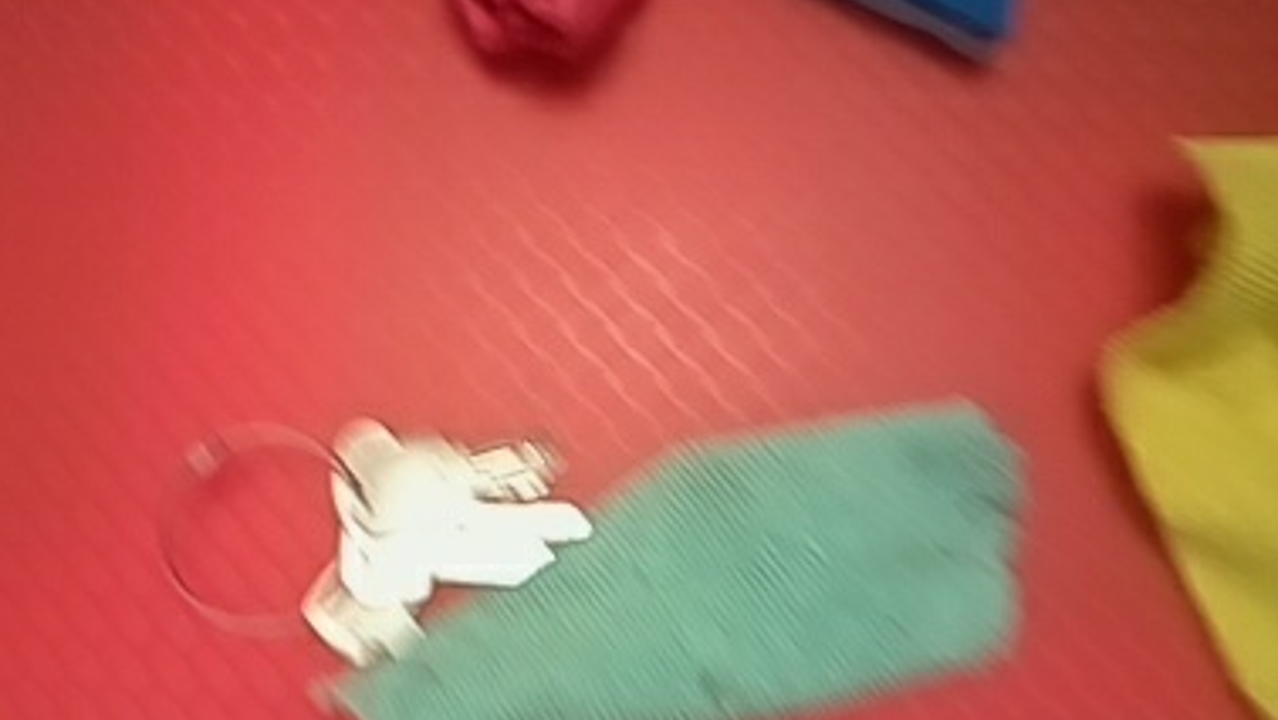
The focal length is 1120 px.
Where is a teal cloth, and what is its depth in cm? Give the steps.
Location: (772, 576)
Edge pixels: (339, 681), (1014, 512)
Size in the image = sqrt((1014 - 339)^2 + (681 - 512)^2) = 696 px
Real size: about 18.0 cm
Depth = focal length * real size / size in the image = 1120 * 18.0 / 696 = 29.0 cm
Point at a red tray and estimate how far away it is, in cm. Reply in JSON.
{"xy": [194, 177], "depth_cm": 31.0}
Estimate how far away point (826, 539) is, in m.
0.284
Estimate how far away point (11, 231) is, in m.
0.313
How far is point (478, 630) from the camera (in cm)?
28.9
